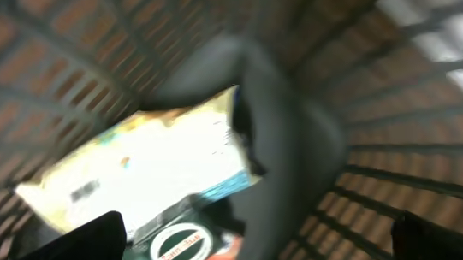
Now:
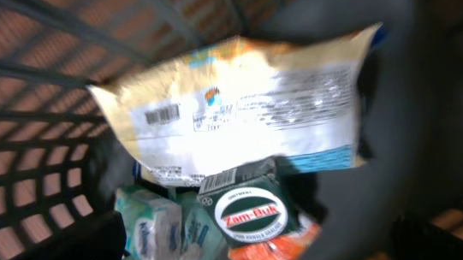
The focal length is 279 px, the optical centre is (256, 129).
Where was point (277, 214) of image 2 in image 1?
[202, 239]
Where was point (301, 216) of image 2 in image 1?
[224, 234]
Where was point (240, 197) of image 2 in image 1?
[168, 236]
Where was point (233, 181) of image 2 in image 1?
[159, 225]
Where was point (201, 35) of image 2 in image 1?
[105, 118]
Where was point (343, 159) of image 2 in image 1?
[242, 181]
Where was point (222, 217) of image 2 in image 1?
[159, 257]
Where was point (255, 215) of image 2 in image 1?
[184, 246]
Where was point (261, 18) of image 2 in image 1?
[151, 90]
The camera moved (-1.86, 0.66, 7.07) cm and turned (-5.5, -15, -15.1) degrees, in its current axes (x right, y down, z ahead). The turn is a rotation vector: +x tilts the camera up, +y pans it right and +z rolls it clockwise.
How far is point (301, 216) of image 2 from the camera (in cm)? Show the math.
In image 1: (224, 234)
Lens distortion: small
Corrected for the turn = (224, 234) rotated by (5.5, 15, 15.1) degrees = (275, 202)
Parallax in x = 275 − 301 = -26 px
Pixels from centre = 275 − 256 = 19 px
Depth = (focal length × move right − pixels from centre × move ahead) ÷ parallax = (279 × (-1.86) − 19 × 7.07) ÷ (-26) = (-518.94 − 134.33) ÷ (-26) = -653.27 ÷ (-26) = 25.1 cm
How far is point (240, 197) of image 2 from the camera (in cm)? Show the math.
In image 1: (168, 236)
Lens distortion: small
Corrected for the turn = (168, 236) rotated by (5.5, 15, 15.1) degrees = (225, 186)
Parallax in x = 225 − 240 = -15 px
Pixels from centre = 225 − 256 = -31 px
Depth = (focal length × move right − pixels from centre × move ahead) ÷ parallax = (279 × (-1.86) − (-31) × 7.07) ÷ (-15) = (-518.94 − (-219.17)) ÷ (-15) = -299.77 ÷ (-15) = 20.0 cm
